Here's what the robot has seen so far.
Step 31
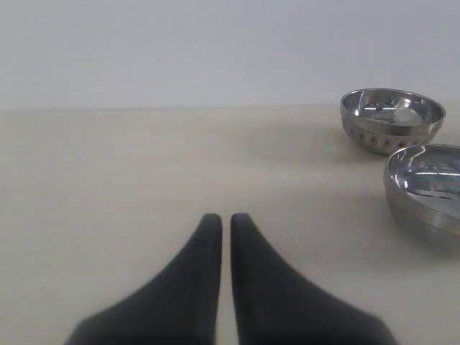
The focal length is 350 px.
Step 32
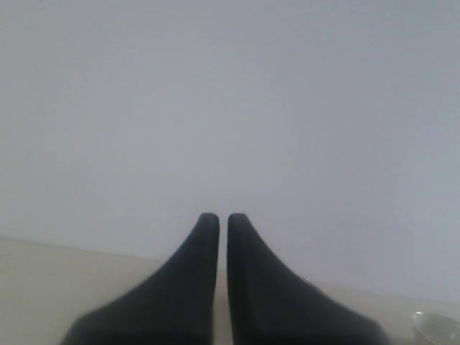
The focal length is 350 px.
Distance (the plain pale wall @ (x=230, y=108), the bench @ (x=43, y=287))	17 inches
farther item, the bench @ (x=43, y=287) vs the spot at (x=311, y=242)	the spot at (x=311, y=242)
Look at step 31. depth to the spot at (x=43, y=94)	27 inches
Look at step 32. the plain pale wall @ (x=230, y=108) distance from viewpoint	25 inches
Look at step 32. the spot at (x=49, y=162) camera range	25 inches
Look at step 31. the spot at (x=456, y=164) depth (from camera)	16 inches
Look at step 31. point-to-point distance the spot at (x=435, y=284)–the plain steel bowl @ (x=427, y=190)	5 inches
